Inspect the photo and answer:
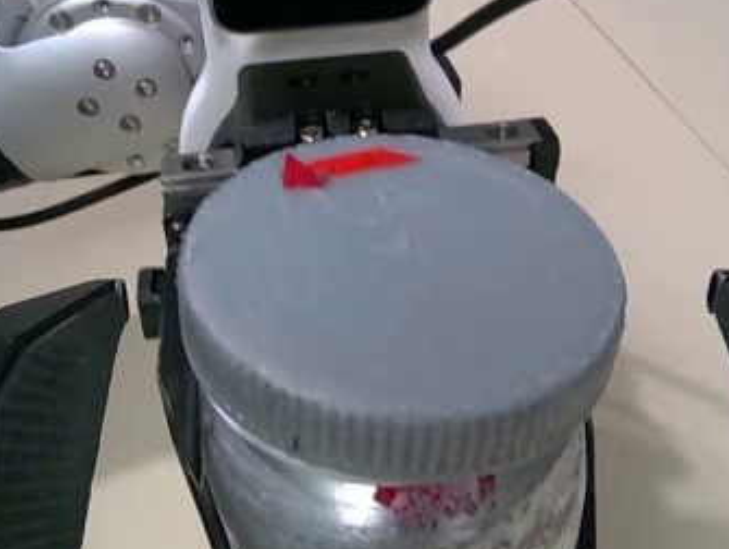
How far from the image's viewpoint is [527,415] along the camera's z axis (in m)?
0.078

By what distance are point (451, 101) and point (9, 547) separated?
0.437ft

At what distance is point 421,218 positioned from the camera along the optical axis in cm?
9.4

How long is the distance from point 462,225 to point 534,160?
7.8 centimetres

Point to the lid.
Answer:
(401, 286)

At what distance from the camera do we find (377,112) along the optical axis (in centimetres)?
15.4

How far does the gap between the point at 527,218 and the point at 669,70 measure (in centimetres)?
49.1

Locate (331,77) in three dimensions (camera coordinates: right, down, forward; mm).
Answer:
(-6, -37, 163)

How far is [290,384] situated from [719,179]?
0.428 m

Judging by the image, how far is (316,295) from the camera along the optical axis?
3.31 inches

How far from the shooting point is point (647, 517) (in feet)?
1.001

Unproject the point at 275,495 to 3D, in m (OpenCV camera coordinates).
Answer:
(-0.009, 0.021, 0.085)

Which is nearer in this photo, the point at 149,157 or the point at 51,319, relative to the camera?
the point at 51,319

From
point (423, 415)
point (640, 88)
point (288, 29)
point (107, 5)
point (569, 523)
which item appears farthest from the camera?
point (640, 88)

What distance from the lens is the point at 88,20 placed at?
0.712ft

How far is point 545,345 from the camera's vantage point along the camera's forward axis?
0.268 ft

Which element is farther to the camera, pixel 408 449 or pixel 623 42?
pixel 623 42

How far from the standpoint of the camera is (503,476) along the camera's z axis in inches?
3.25
